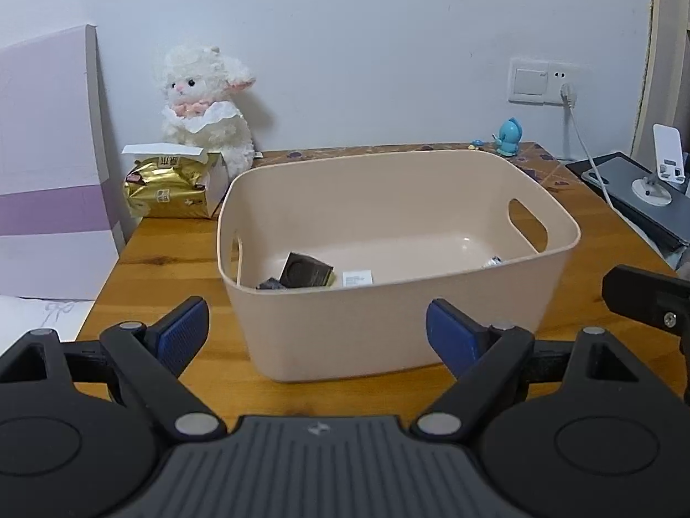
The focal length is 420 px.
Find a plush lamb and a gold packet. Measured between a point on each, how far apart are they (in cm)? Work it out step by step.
Plush lamb: pixel (200, 79), depth ≈ 60.6 cm
Gold packet: pixel (162, 186), depth ≈ 56.5 cm
Difference in the image plane ≈ 17.3 cm
Depth difference = 60.6 − 56.5 = 4.1 cm
Straight-line distance = √(difference in the image plane² + depth difference²) = √(17.3² + 4.1²) = 17.8 cm
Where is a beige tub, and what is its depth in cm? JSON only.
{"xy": [421, 219], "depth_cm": 47.8}
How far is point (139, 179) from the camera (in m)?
0.569
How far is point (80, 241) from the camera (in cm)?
71.7
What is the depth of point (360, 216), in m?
0.470
